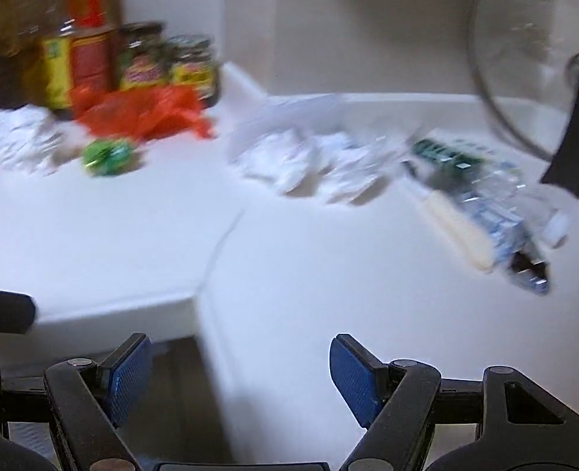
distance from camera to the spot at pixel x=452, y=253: 0.34 meters
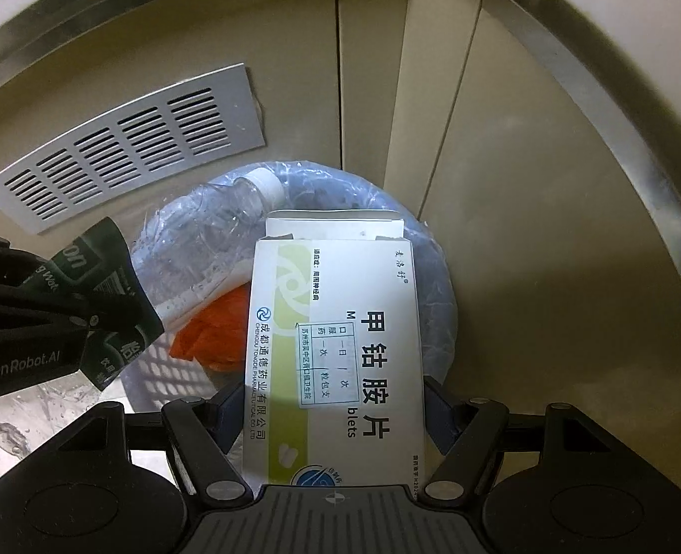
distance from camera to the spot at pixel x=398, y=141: 0.27 meters
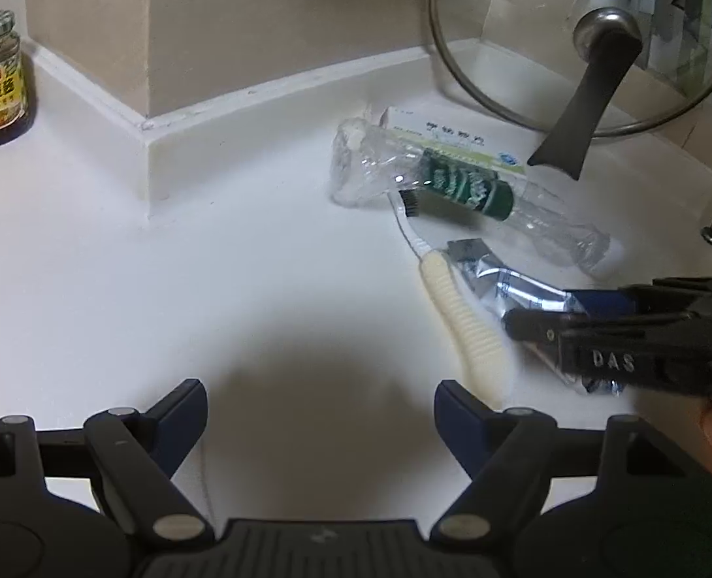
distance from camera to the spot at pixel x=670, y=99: 0.44 meters
